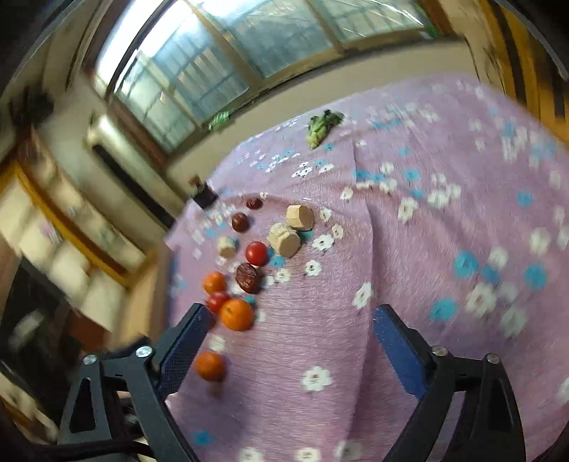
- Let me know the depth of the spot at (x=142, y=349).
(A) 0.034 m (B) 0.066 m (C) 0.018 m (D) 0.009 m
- B
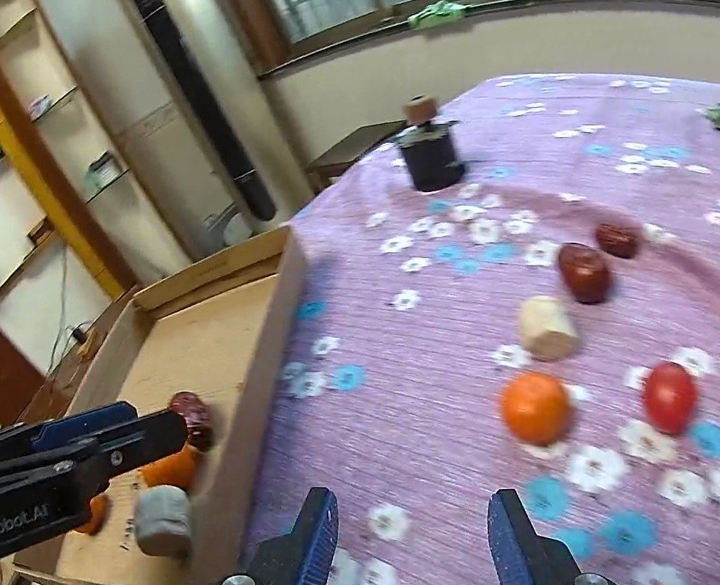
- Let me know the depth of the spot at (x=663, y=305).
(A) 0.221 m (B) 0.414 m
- A
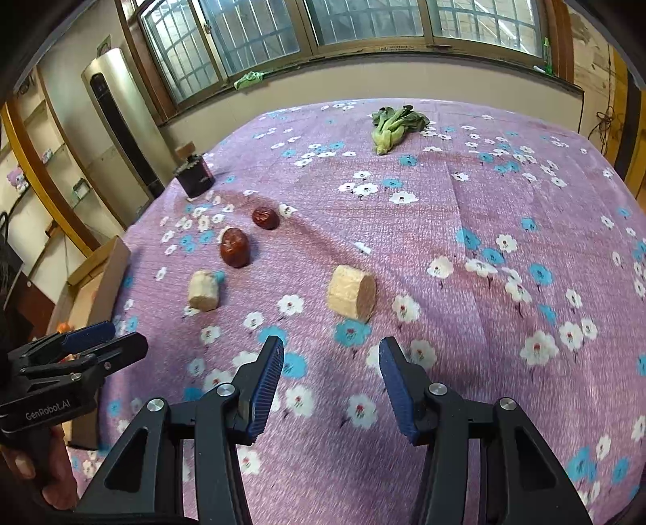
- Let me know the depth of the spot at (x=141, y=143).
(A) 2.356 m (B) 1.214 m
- B
